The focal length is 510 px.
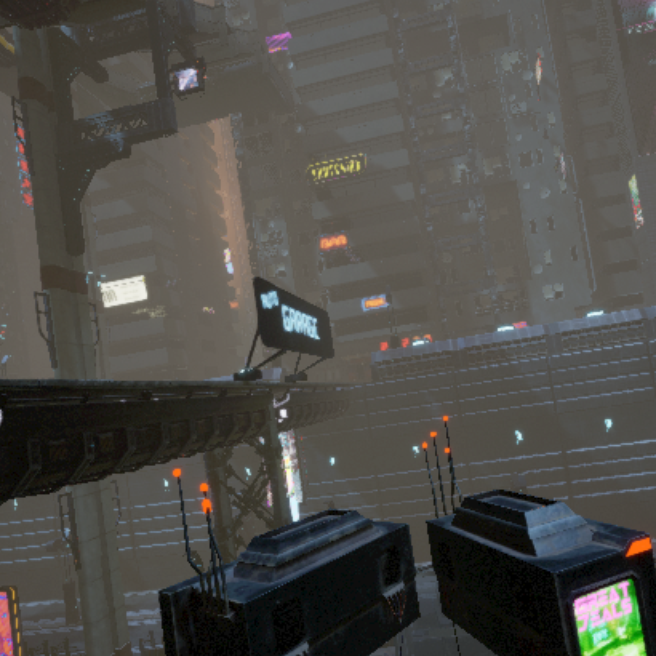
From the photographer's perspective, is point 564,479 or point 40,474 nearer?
point 40,474

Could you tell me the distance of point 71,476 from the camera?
1094cm

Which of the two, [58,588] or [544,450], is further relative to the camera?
[58,588]

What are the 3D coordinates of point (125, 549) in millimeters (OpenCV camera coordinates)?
(-14063, 15829, 37158)

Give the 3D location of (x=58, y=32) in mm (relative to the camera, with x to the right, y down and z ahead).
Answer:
(-12911, -14299, 28384)

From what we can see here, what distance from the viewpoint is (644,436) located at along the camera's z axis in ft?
94.3

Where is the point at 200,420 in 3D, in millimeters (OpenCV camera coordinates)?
(-3792, 2892, 16161)

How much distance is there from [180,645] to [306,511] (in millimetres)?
30218

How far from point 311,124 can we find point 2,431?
43314mm

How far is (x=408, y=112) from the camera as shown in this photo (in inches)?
1822

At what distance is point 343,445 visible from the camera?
1333 inches

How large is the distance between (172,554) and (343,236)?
28.2 meters

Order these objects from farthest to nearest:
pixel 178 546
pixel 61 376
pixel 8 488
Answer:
pixel 178 546
pixel 61 376
pixel 8 488

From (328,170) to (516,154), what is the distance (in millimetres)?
16588

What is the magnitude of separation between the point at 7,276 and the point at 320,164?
47.4 m

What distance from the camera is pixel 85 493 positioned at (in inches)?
957

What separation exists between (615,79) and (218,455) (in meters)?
44.5

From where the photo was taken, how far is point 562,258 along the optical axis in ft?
141

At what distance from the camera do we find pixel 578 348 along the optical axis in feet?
101

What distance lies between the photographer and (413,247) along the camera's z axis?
43.9m

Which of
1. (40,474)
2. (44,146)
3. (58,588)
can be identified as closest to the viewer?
(40,474)

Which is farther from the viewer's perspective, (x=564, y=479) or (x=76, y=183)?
(x=564, y=479)

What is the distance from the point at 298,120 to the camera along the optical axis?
51143 mm
